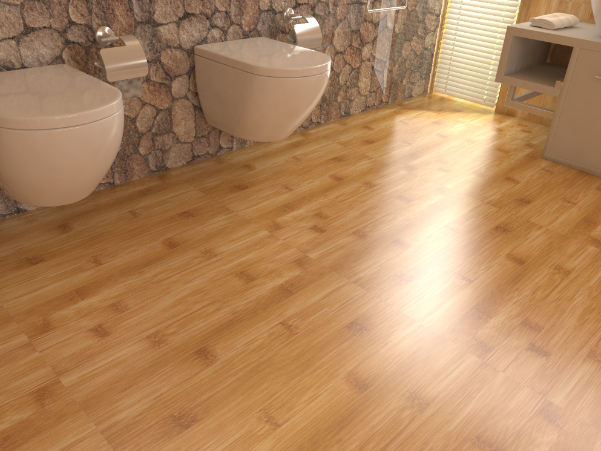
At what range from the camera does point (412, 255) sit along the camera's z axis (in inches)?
71.9

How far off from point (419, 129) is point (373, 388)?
1.93 metres

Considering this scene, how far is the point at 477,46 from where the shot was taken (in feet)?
10.6

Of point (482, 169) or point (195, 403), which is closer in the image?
point (195, 403)

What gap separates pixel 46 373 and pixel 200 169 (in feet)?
4.00

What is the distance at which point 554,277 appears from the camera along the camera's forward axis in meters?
1.75

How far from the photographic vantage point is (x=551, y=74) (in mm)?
2725

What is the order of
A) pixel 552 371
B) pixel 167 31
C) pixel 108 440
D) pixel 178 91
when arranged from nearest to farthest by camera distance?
pixel 108 440 → pixel 552 371 → pixel 167 31 → pixel 178 91

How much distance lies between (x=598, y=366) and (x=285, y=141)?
172cm

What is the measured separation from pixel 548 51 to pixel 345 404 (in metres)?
2.49

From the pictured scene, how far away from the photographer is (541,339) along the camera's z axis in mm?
1485

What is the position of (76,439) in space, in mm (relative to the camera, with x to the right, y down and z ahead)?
(-476, 455, 1140)

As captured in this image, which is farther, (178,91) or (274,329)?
(178,91)

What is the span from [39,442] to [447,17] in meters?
3.12

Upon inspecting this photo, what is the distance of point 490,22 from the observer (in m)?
3.13

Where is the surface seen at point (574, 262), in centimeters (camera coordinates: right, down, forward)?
(94, 13, 184)

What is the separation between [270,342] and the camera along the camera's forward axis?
1424 mm

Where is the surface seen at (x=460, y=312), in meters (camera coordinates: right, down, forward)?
(0.47, 0.26, 1.57)

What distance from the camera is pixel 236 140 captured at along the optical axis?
98.3 inches

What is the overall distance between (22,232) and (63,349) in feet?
2.15

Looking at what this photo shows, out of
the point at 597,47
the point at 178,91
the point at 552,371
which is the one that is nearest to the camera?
the point at 552,371

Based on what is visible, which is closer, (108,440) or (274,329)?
(108,440)

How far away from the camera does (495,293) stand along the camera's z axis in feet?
5.44
